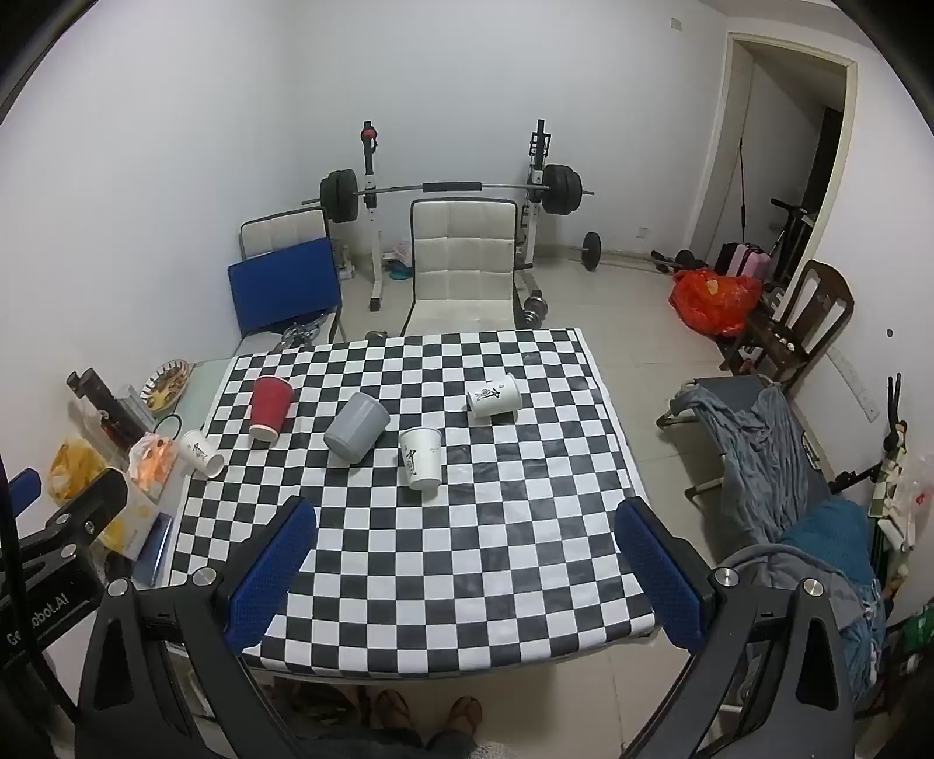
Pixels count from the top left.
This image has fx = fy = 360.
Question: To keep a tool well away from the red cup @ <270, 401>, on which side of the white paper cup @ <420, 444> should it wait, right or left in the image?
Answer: Right.

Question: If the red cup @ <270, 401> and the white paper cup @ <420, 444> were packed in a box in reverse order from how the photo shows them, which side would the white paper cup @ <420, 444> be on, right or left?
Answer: Left.

